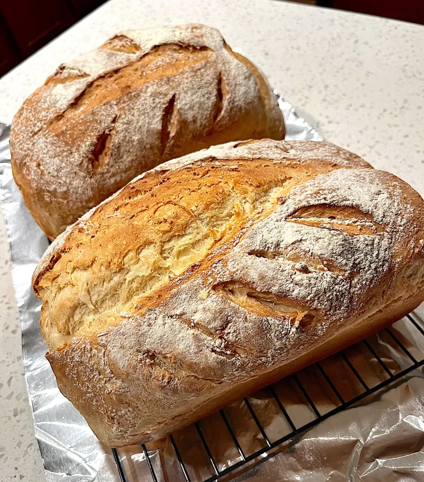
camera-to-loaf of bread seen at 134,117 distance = 52.3 centimeters
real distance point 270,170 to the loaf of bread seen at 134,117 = 12.6 centimeters
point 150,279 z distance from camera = 43.8 centimeters
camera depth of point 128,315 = 42.5 centimeters
